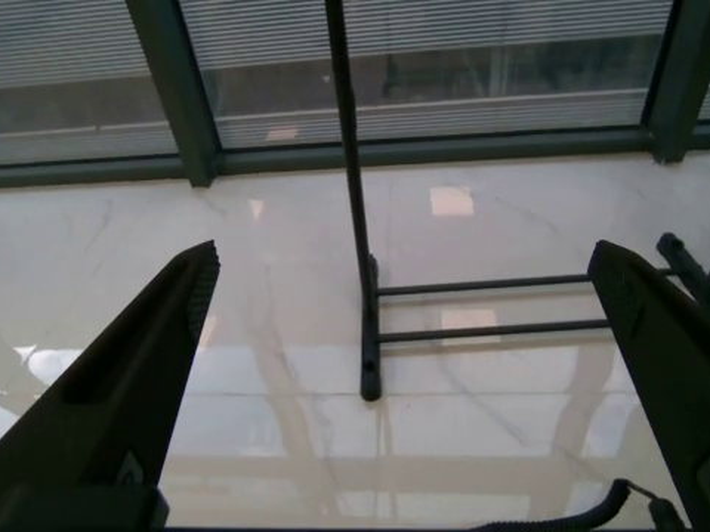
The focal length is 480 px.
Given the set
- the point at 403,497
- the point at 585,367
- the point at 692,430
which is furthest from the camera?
the point at 585,367

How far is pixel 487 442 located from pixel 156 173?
1378 millimetres

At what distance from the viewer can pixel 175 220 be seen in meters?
1.448

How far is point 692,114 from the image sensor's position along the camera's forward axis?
4.387 feet

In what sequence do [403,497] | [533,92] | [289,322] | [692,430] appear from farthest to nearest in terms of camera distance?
[533,92]
[289,322]
[403,497]
[692,430]

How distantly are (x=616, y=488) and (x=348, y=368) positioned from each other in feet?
1.661

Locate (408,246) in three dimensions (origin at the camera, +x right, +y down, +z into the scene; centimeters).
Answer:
(13.8, -5.1, 123.6)

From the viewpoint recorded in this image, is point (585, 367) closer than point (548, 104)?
Yes

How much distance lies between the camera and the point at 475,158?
153.0cm

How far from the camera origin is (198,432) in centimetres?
88.7

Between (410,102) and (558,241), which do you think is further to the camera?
(410,102)

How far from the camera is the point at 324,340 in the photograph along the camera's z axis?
3.354 ft

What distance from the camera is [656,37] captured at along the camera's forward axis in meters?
1.363

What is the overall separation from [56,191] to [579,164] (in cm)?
173.4

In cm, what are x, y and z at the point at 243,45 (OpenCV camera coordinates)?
(-33.5, -66.4, 144.7)

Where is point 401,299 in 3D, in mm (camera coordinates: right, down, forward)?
(105, 76, 1089)

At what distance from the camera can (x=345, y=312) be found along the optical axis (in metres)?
1.078

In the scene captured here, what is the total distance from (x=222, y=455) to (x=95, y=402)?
77.5cm

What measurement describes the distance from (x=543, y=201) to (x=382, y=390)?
2.511 feet

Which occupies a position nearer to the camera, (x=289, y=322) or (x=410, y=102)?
(x=289, y=322)

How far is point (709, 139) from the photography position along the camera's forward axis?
56.70 inches

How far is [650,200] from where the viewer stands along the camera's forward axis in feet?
4.224

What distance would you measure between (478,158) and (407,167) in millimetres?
227
